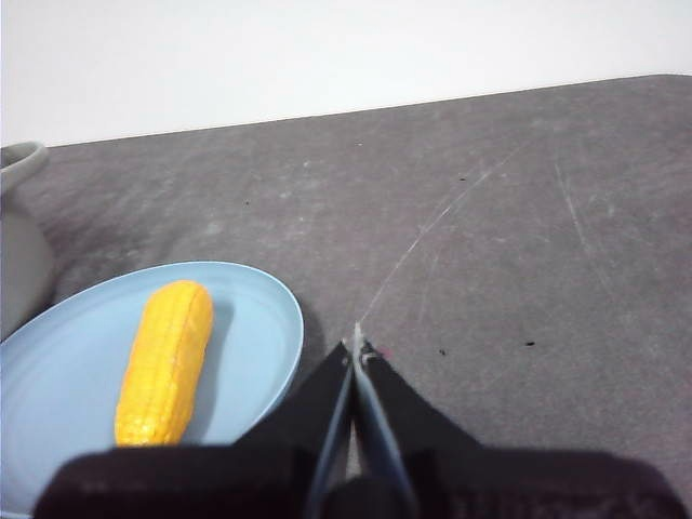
the point at [175, 345] distance to camera: 275 mm.
the point at [221, 304] camera depth: 360 mm.
depth at the point at [617, 438]: 238 mm.
the point at [183, 287] / the point at [617, 438] distance: 263 mm.
d(the point at [151, 282], the point at [395, 439]): 331 mm.
depth reading for the point at [395, 439]: 81 mm.
